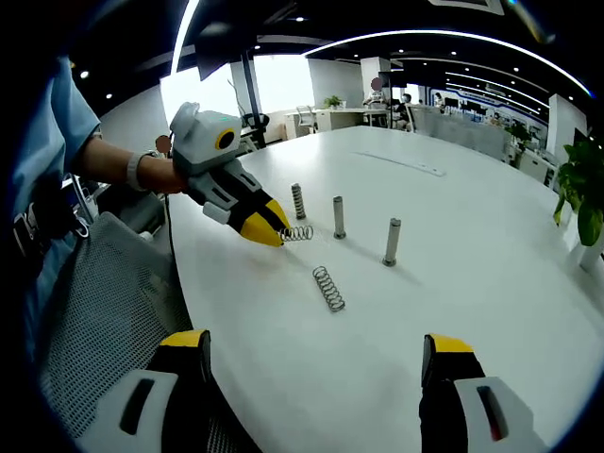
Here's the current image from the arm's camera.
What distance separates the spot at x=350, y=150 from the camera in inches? Maybe 24.6 inches.
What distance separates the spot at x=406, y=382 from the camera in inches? Maybe 4.7 inches.
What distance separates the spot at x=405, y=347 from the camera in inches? Maybe 5.7 inches.
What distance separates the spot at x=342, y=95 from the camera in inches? Maybe 162.1 inches.
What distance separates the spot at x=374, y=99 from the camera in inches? Maybe 123.3 inches.
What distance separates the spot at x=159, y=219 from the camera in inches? Maybe 45.7 inches.
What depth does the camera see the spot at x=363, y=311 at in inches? That's 7.2 inches.
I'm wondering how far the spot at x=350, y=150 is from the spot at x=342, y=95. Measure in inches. About 193.5 inches.
